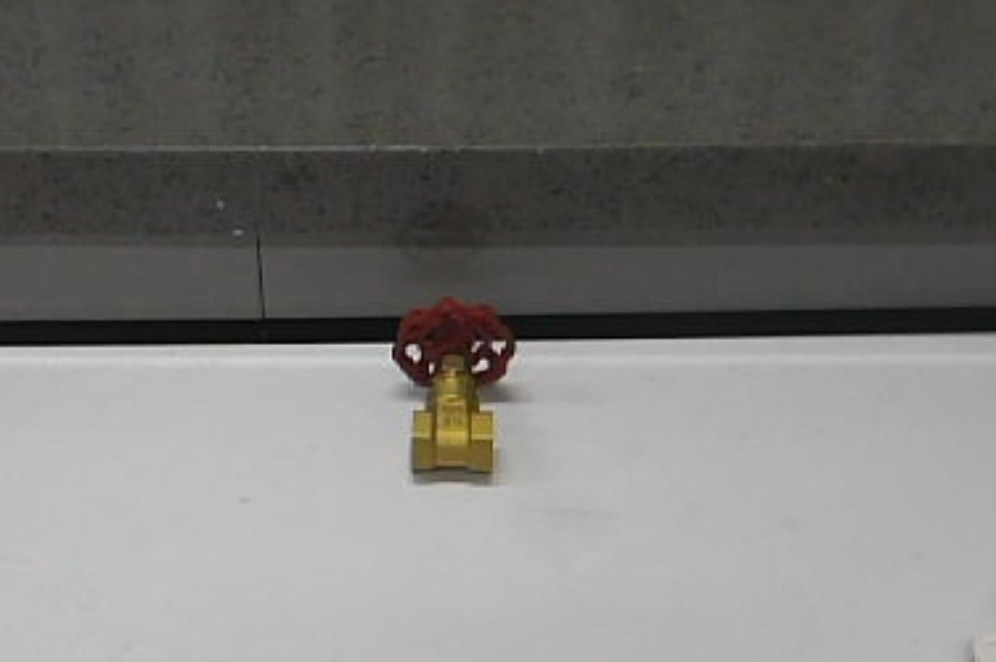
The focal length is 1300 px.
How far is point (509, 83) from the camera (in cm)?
55.4
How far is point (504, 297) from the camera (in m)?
0.61
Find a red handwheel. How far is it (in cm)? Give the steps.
Location: (451, 334)
Opposite edges: (395, 343), (511, 338)
Apparent span = √((511 − 395)² + (343 − 338)²) = 116 px
True span ≈ 5.1 cm
Depth = focal length × true span ÷ apparent span = 1300 × 5.1 ÷ 116 = 57.2 cm
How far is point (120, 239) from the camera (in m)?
0.59
